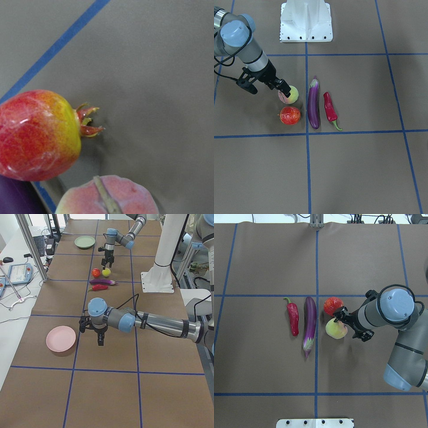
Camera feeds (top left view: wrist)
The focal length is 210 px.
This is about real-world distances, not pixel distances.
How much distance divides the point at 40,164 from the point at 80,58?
0.106 metres

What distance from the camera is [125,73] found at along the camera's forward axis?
18.8cm

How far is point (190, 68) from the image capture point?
16.9cm

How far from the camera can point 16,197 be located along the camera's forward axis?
213 millimetres

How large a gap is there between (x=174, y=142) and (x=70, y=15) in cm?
15.5

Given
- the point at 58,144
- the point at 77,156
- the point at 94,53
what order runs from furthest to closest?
the point at 94,53, the point at 77,156, the point at 58,144

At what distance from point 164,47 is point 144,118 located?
0.064 m

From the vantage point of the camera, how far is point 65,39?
0.206 meters

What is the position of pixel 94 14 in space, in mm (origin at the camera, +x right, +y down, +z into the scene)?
(-12, -87, 193)

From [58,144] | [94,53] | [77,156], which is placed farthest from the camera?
[94,53]

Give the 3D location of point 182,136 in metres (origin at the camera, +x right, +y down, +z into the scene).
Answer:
(0.065, 0.026, 0.177)

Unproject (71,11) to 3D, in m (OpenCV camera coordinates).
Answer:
(-0.035, -0.093, 0.201)

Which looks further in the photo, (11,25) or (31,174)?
(11,25)

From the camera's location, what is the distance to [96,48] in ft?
0.641

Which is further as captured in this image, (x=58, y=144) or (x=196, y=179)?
(x=196, y=179)

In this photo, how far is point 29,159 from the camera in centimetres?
14.6

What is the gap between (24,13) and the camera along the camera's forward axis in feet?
0.721

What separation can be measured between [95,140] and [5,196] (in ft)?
0.352

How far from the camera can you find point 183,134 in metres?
0.176

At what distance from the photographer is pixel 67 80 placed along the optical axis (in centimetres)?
20.9

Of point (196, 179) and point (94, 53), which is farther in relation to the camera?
point (94, 53)

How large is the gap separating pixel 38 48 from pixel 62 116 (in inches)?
3.95

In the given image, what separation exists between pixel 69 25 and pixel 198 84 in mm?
133
